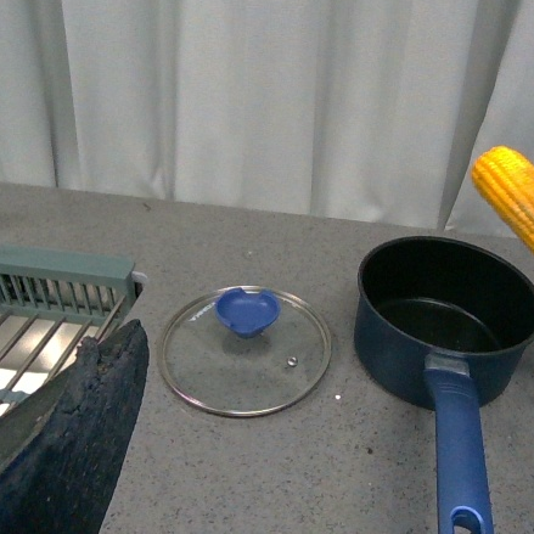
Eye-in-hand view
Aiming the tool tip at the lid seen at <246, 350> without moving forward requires 2.5 in left and 10.4 in down.
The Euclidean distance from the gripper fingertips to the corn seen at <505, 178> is 13.3 in.
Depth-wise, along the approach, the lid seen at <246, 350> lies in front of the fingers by 11.5 in.
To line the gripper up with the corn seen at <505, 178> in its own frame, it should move 6.1 in right and 3.1 in down.
